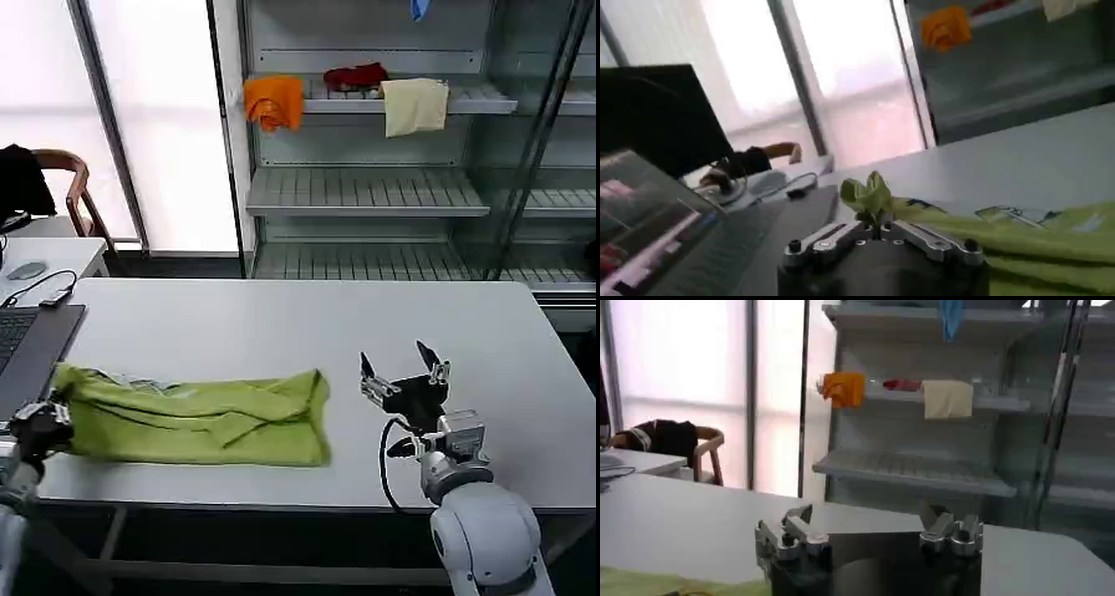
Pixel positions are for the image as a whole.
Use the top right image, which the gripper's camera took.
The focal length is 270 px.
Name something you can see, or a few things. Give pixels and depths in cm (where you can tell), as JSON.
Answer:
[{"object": "T-shirt", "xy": [1034, 240], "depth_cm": 23.8}, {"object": "green cloth", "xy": [870, 195]}]

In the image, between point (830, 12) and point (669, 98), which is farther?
point (830, 12)

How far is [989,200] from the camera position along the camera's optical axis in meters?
0.35

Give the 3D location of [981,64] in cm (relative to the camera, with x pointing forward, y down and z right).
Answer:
(139.5, -45.8, 64.8)

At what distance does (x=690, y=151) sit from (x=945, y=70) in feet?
4.05

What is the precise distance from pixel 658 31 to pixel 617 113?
1.56m

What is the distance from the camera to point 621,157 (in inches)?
19.61

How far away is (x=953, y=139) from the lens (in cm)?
148.6

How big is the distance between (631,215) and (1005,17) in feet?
4.17

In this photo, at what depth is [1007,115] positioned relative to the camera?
4.609ft

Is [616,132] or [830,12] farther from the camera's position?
[830,12]

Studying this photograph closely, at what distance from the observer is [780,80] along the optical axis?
1807mm

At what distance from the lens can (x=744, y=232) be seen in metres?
0.45

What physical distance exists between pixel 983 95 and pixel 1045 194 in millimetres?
1109

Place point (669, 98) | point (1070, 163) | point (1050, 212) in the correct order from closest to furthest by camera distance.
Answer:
1. point (1050, 212)
2. point (1070, 163)
3. point (669, 98)

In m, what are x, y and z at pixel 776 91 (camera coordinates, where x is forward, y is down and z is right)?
(1.834, -0.415, -0.566)

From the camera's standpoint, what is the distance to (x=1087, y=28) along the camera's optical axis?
4.271 ft

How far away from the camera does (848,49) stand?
1666 mm
